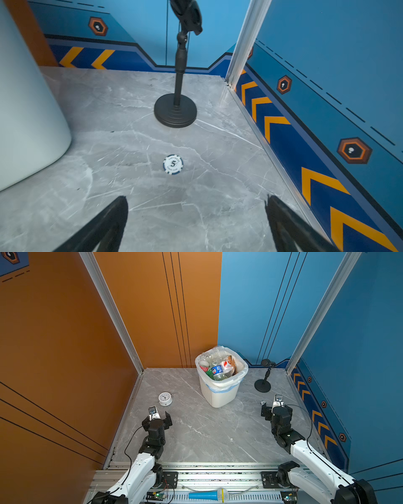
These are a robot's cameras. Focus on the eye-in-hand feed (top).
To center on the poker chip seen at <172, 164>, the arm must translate left.
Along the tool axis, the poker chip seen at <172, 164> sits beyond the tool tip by 0.155 m.
